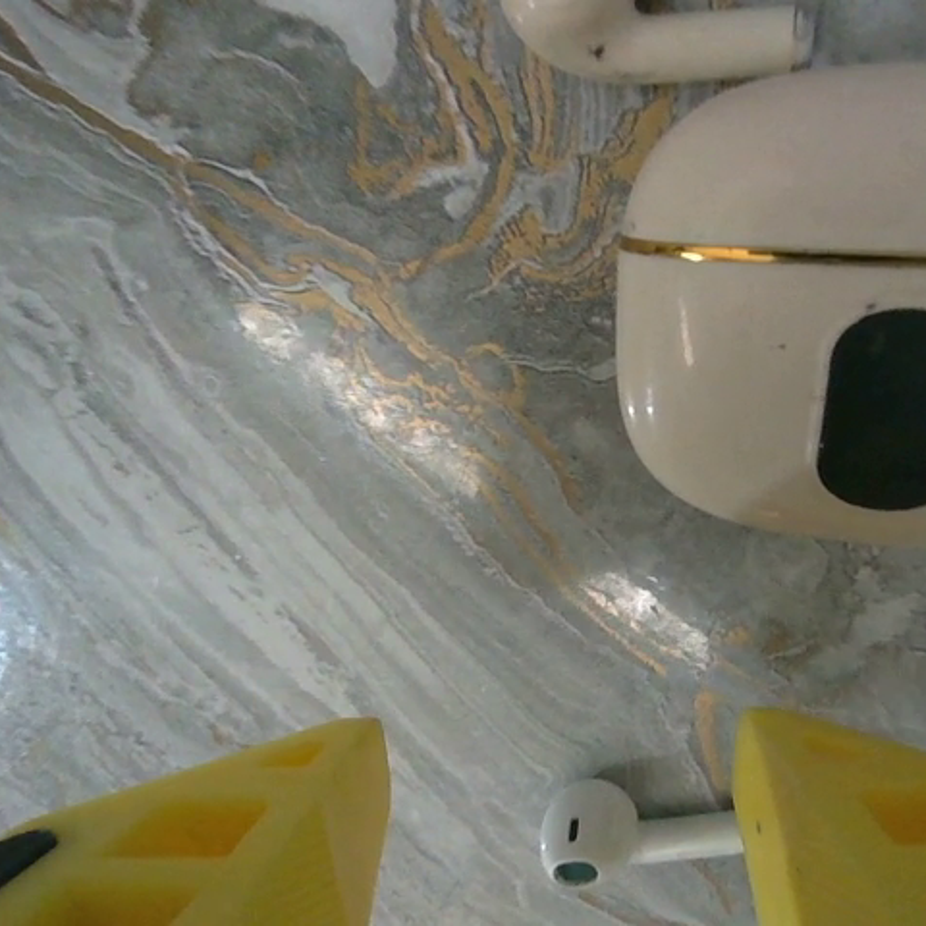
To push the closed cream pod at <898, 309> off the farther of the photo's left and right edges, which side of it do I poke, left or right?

right

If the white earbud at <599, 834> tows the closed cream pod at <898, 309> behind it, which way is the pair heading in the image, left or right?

left

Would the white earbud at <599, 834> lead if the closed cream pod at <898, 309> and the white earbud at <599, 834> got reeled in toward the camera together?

no

